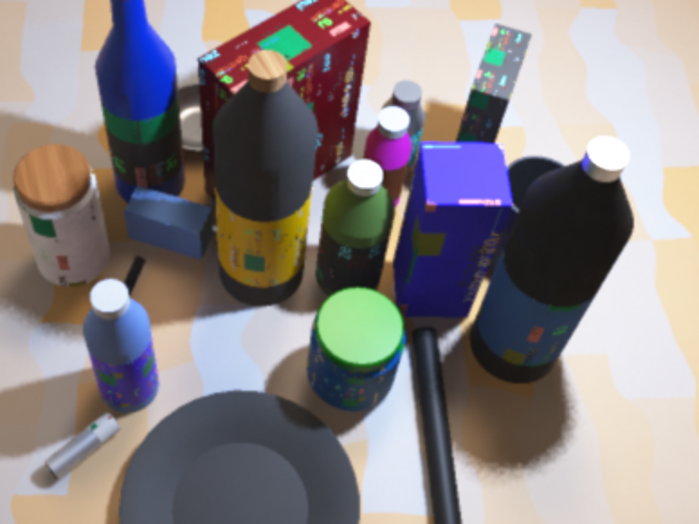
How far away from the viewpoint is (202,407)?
3.013 feet

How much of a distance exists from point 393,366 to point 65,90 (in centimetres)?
52.2

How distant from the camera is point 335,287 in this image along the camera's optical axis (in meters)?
0.989

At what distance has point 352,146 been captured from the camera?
109.0 centimetres

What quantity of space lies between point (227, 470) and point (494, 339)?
0.897 feet

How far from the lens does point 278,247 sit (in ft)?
2.977

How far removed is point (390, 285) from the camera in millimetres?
1025

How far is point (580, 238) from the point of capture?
2.539 ft

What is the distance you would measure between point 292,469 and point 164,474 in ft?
0.379

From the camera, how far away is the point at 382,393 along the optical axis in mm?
933

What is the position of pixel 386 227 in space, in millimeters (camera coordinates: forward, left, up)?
(912, -34, 32)

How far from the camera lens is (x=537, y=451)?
94.7 centimetres

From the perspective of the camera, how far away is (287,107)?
78.1 cm

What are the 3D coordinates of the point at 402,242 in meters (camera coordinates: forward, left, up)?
(0.971, -0.052, 0.020)

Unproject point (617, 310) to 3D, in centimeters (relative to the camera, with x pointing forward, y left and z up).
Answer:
(103.4, -27.2, -4.9)
